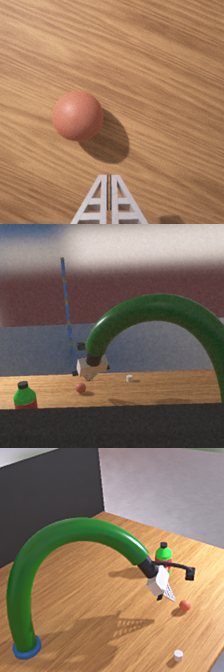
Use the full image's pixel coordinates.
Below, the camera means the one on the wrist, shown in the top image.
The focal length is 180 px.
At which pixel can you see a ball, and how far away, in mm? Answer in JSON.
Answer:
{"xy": [77, 116], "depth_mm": 127}

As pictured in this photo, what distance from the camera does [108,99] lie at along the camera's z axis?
166mm

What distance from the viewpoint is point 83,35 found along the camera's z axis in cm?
16.4

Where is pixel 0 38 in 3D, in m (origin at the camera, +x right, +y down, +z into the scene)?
(-0.101, -0.067, 0.164)

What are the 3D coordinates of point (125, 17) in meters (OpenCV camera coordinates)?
(0.012, -0.087, 0.164)

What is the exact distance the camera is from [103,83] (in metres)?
0.166

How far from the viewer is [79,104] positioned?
0.129 meters

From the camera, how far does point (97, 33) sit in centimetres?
16.4

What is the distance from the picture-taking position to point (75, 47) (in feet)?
0.540

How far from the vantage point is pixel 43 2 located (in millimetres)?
163

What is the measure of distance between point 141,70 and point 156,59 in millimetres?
17

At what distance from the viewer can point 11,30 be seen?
0.537ft

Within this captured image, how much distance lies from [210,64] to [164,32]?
0.169 ft
